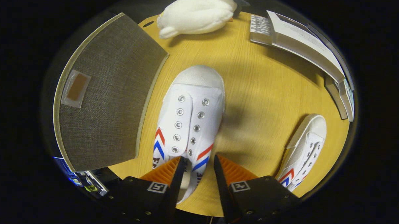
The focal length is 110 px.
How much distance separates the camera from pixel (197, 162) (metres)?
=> 0.138 m, roughly.
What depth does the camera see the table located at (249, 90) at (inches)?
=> The table located at (249, 90) sits about 7.4 in away.
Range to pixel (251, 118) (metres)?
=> 0.181 m or so.
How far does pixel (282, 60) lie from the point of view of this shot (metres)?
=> Somewhere near 0.175 m.
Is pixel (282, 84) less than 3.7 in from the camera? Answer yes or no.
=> No
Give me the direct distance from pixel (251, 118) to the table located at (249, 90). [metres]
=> About 0.062 m apart.
